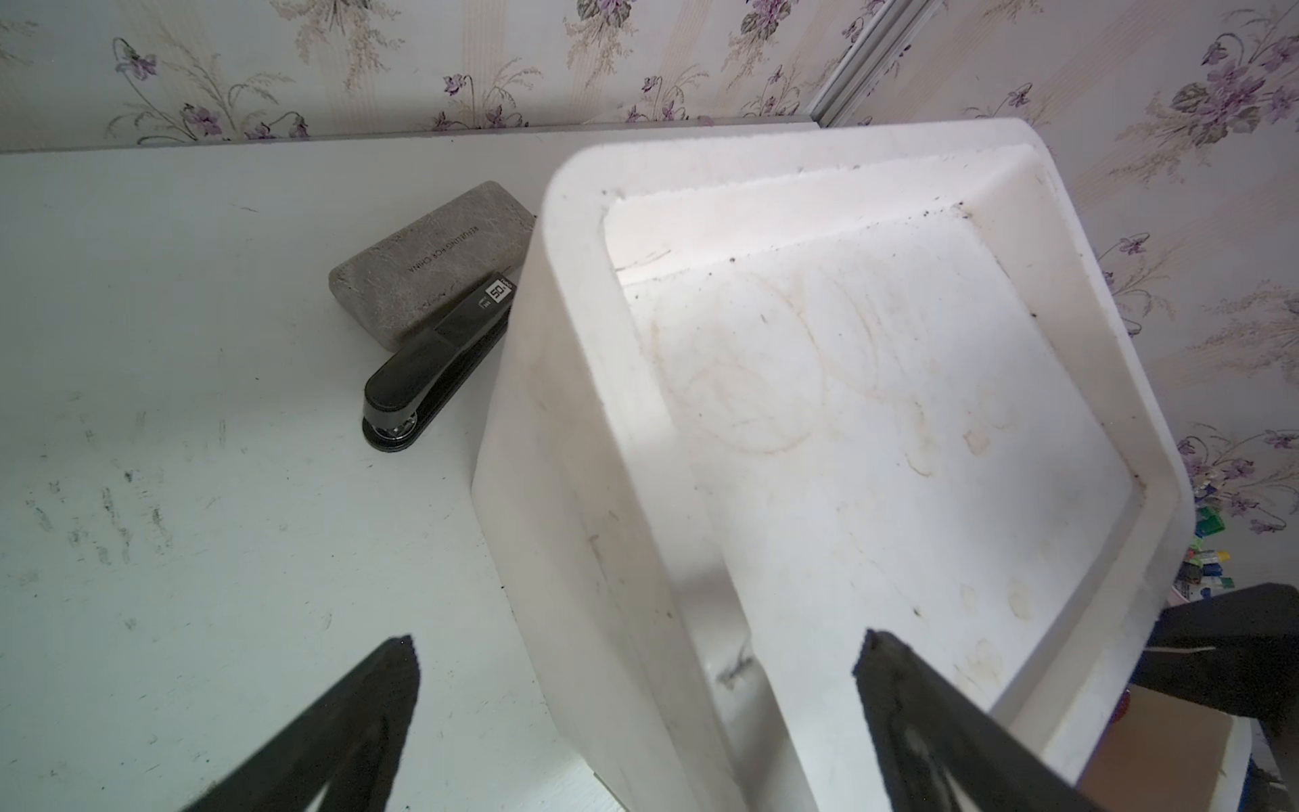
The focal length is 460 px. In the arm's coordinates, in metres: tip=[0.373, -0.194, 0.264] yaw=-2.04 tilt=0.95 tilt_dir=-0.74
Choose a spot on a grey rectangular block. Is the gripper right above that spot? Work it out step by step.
Grey rectangular block: pixel (408, 277)
Going straight down, the gripper lands at: (512, 637)
Offset right in the picture ≈ -0.105 m
Offset up in the picture ≈ 0.226 m
Picture right, in the arm's axes = (cos(yaw), sin(yaw)) = (cos(-2.04), sin(-2.04)) = (-0.452, -0.892)
Picture up, in the arm's axes = (-sin(yaw), cos(yaw)) = (0.892, -0.452)
Move = offset right × picture right + offset up × picture up = -0.105 × (-0.452, -0.892) + 0.226 × (0.892, -0.452) = (0.249, -0.008) m
New position = tip + move = (0.373, -0.194) + (0.249, -0.008) = (0.622, -0.202) m
Length of the move = √(0.249² + (-0.008)²) = 0.249 m
Lined up (within 0.02 m)? 0.249 ≥ 0.02, so no
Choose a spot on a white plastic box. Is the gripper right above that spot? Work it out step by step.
White plastic box: pixel (827, 421)
Going straight down, the gripper lands at: (512, 637)
Offset right in the picture ≈ 0.073 m
Offset up in the picture ≈ 0.065 m
Picture right, in the arm's axes = (cos(yaw), sin(yaw)) = (cos(-2.04), sin(-2.04)) = (-0.452, -0.892)
Picture up, in the arm's axes = (-sin(yaw), cos(yaw)) = (0.892, -0.452)
Move = offset right × picture right + offset up × picture up = 0.073 × (-0.452, -0.892) + 0.065 × (0.892, -0.452) = (0.025, -0.094) m
New position = tip + move = (0.373, -0.194) + (0.025, -0.094) = (0.398, -0.288) m
Length of the move = √(0.025² + (-0.094)²) = 0.097 m
Lined up (within 0.02 m)? 0.097 ≥ 0.02, so no
